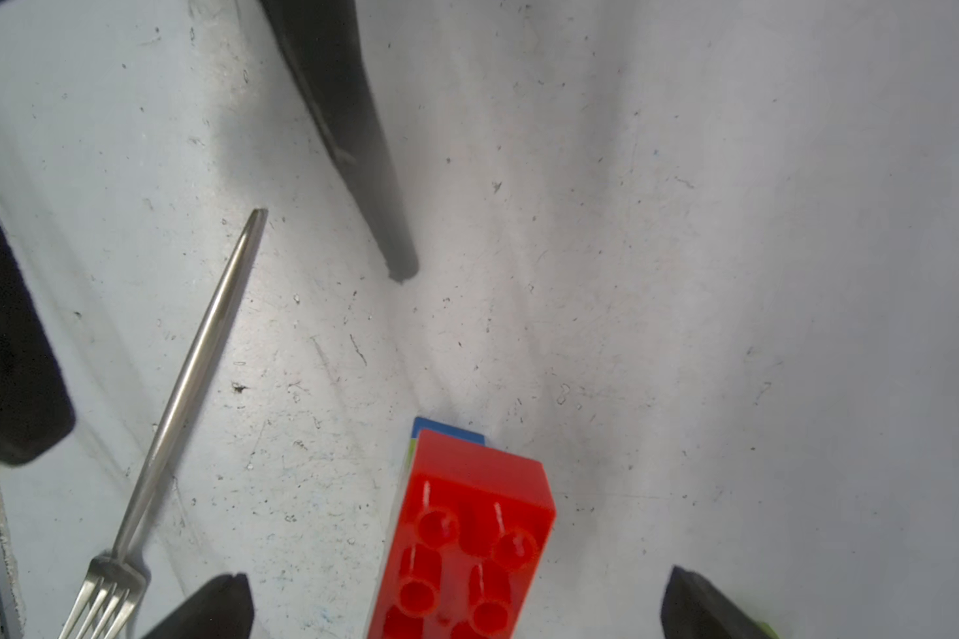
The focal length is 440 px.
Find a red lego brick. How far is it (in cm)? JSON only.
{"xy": [477, 505], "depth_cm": 9.7}
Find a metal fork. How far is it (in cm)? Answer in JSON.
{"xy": [115, 584], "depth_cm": 20.8}
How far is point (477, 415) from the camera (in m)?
0.19
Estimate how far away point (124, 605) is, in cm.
21.2
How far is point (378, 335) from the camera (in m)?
0.18
